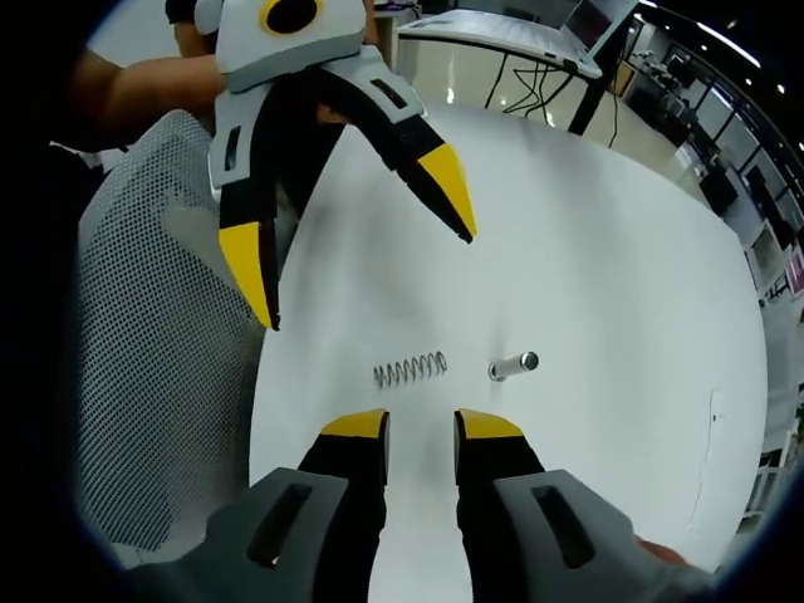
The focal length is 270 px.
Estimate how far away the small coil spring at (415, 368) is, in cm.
19.6
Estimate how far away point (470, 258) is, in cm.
22.7
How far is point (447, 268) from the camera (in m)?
0.222
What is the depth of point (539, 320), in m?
0.207
